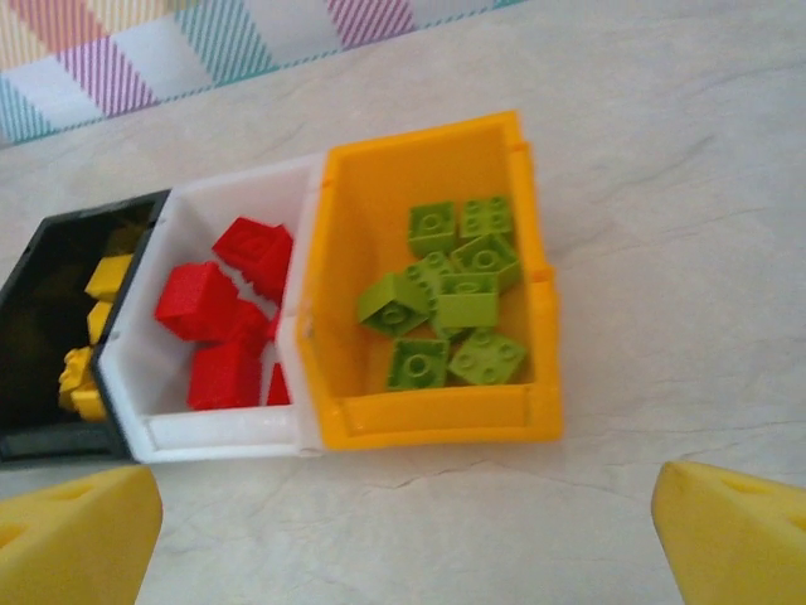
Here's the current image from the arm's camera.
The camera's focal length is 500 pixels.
[request] The orange-yellow bin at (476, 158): left or right of the hand?
A) right
B) left
[reply] A)
[request] In the wrist cam, what up/down offset separates the end effector's pointing axis from the orange-yellow bin?
[reply] 1.9cm up
[request] The yellow lego at (105, 282) - right of the hand or not?
A) Yes
B) No
[reply] B)
[request] How far past the fingertips, in the pointing direction, is the orange-yellow bin?
A) 14.9cm
B) 39.8cm
C) 24.4cm
[reply] C)
[request] I want to know the distance between the gripper fingertips and the lime green lego at (393, 305).
A) 32.8cm
B) 20.1cm
C) 12.3cm
[reply] B)
[request] How far should I advance the hand so its fingertips are level with the yellow lego at (105, 282)?
A) 61.8cm
B) 28.4cm
[reply] B)
